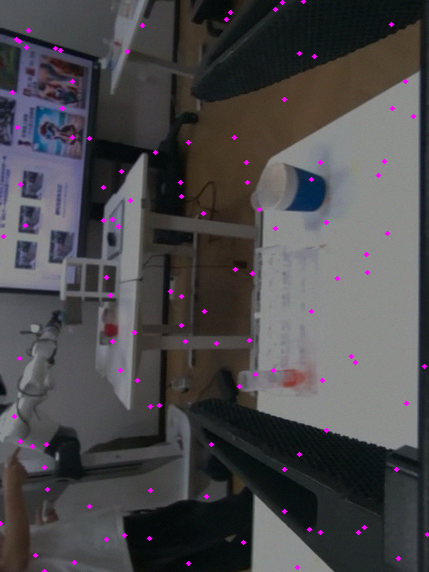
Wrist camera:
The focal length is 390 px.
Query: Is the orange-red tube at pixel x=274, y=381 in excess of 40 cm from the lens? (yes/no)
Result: Yes
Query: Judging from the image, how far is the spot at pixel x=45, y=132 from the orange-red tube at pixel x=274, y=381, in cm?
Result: Somewhere around 298 cm.
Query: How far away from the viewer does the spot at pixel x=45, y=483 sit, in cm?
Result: About 196 cm from the camera.
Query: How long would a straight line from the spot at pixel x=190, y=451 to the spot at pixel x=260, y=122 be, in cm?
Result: 195 cm
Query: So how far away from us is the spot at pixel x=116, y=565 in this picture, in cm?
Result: Roughly 142 cm.
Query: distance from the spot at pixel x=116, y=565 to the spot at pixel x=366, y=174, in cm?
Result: Roughly 158 cm in a straight line.
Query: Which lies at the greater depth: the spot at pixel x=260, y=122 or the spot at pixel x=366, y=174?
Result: That would be the spot at pixel x=260, y=122.
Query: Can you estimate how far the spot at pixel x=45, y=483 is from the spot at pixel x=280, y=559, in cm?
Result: 168 cm
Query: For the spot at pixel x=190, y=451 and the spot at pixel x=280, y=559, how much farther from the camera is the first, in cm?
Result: Roughly 155 cm farther from the camera.
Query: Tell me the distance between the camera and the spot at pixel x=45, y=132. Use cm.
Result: The spot at pixel x=45, y=132 sits about 289 cm away.
